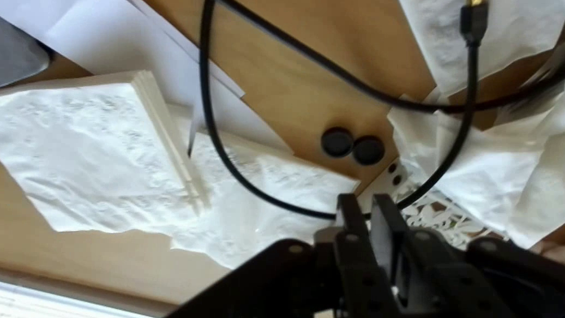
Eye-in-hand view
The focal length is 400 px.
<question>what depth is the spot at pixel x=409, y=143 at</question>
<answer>about 366 millimetres</answer>
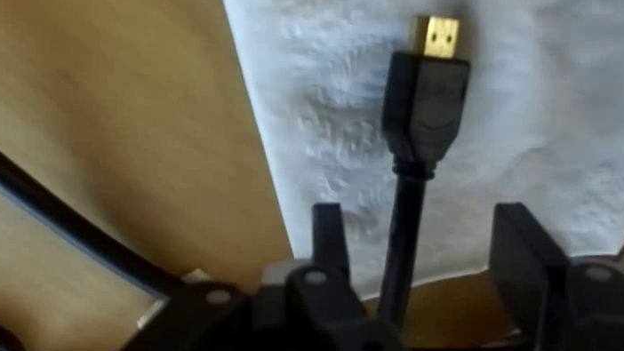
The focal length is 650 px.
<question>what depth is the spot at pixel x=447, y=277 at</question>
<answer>about 199 millimetres</answer>
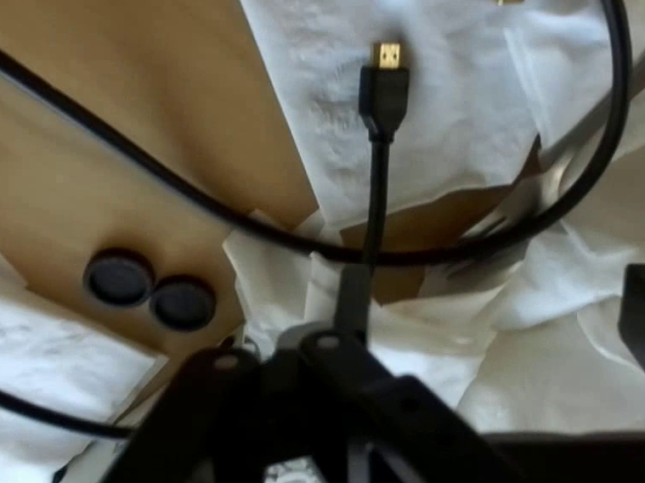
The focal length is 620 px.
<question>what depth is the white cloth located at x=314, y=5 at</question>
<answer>about 243 millimetres</answer>
